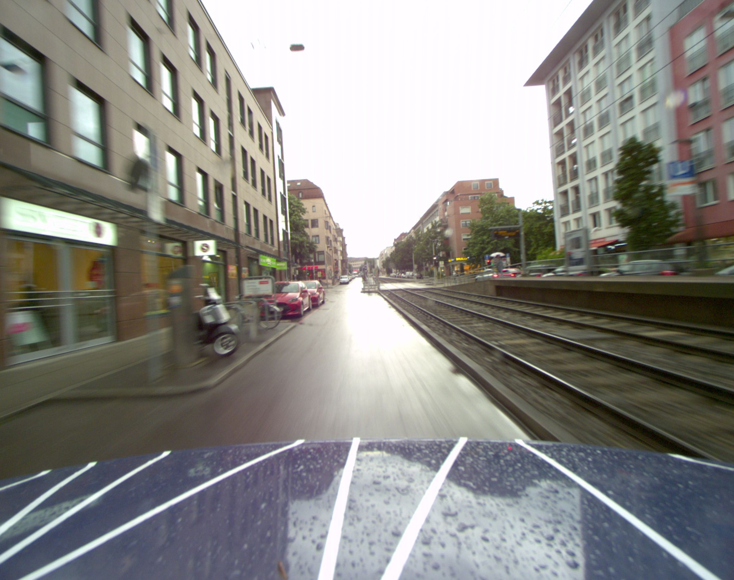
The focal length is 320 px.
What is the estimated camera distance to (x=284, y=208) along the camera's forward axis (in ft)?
94.1

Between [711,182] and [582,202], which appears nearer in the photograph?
[711,182]

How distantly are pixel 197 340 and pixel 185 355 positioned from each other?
0.76m

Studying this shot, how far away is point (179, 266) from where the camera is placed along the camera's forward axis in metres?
13.0

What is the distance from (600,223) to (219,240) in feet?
96.3

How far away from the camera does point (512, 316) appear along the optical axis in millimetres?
11163

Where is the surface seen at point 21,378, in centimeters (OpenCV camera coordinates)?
(-615, 157, 546)

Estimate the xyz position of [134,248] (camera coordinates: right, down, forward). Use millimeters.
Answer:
(-6733, -1185, 8864)

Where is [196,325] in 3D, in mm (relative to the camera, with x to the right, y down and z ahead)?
(-3432, 699, 6260)

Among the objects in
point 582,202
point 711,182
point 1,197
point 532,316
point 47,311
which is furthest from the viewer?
point 582,202

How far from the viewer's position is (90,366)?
6212mm

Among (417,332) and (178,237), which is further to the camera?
(178,237)

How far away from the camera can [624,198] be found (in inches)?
779

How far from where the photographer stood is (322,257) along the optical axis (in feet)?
207

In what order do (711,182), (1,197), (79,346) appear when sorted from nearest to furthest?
(1,197), (79,346), (711,182)

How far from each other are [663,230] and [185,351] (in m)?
25.8

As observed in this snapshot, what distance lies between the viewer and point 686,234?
19.0 m

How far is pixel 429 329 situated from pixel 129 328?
8268 millimetres

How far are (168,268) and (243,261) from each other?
18.1ft

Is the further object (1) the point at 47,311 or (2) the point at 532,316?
(2) the point at 532,316

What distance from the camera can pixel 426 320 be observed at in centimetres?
1122

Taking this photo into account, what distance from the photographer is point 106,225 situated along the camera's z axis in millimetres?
7943

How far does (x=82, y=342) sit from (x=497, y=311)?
13.7m
